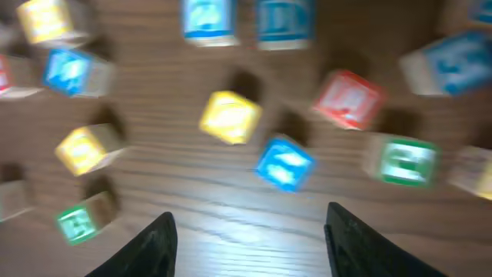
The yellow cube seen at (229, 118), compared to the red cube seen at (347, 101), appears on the left side in the image.
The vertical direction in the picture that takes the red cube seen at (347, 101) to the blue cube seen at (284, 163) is down.
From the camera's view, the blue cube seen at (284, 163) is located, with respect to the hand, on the right.
